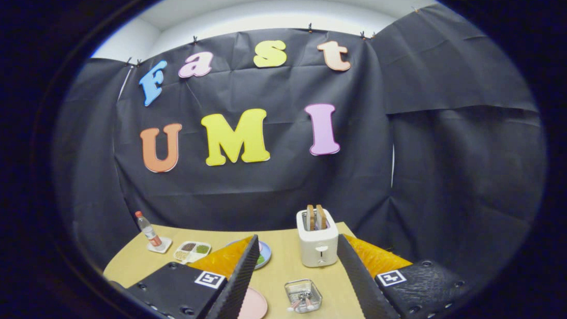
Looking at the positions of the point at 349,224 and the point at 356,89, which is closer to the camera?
the point at 356,89

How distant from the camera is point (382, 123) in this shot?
2.446 ft

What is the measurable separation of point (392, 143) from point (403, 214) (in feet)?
1.479

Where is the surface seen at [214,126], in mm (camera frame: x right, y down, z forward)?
(-362, -195, 803)

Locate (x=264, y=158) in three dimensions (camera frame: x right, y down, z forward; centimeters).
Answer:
(-9.6, -0.6, 82.3)

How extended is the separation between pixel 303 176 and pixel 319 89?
540 millimetres

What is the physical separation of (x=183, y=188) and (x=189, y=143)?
0.283 m

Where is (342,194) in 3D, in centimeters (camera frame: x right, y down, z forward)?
(31.8, 21.8, 84.2)

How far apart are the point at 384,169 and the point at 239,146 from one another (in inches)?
30.52

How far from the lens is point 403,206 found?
679 millimetres

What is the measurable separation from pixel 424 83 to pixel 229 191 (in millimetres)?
1095

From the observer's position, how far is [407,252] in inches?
22.77

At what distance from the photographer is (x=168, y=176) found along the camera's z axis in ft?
2.565

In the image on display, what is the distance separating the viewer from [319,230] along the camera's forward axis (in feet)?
1.431

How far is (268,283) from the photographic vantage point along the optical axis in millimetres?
370

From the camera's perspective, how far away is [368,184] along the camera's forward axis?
0.814 metres

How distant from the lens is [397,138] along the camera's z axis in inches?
28.17

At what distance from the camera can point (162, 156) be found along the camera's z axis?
30.62 inches

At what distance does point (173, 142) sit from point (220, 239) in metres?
0.633

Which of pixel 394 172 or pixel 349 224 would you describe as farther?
pixel 349 224
